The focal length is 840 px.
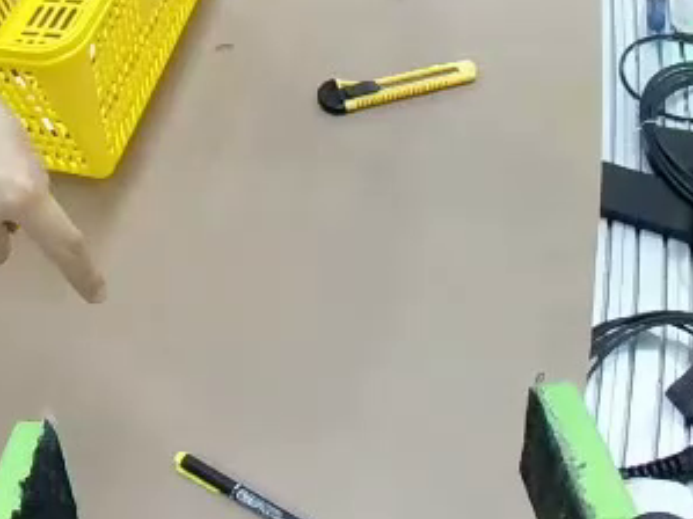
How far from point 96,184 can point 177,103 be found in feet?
0.36

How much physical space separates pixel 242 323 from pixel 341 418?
0.348 feet

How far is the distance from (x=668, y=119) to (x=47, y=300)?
0.68 metres

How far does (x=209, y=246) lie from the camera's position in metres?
0.66

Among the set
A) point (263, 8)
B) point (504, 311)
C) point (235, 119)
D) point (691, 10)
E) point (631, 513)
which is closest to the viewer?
point (631, 513)

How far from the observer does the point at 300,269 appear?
643mm

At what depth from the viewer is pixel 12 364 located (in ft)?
1.97

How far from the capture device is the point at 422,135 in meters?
0.71

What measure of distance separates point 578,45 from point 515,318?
30.3cm

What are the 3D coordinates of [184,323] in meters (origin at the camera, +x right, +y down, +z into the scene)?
(-0.120, 0.049, 0.621)

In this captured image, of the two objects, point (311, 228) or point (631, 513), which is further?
point (311, 228)

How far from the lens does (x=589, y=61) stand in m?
0.75

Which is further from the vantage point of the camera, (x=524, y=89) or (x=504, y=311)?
(x=524, y=89)

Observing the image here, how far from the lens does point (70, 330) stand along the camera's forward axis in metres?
0.62

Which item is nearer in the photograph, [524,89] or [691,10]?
[524,89]

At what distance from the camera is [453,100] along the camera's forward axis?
73.0 centimetres

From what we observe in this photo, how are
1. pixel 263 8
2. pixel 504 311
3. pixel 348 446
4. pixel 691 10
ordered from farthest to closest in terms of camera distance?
pixel 691 10 > pixel 263 8 > pixel 504 311 > pixel 348 446

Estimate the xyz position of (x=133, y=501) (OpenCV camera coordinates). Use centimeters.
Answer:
(-14.1, 16.8, 54.6)

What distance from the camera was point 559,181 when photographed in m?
0.68

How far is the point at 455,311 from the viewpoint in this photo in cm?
62.0

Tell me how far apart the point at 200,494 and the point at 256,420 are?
0.215ft

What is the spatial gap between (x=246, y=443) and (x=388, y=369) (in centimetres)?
11.2

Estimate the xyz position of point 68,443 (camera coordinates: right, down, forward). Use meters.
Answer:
(-0.195, 0.135, 0.569)
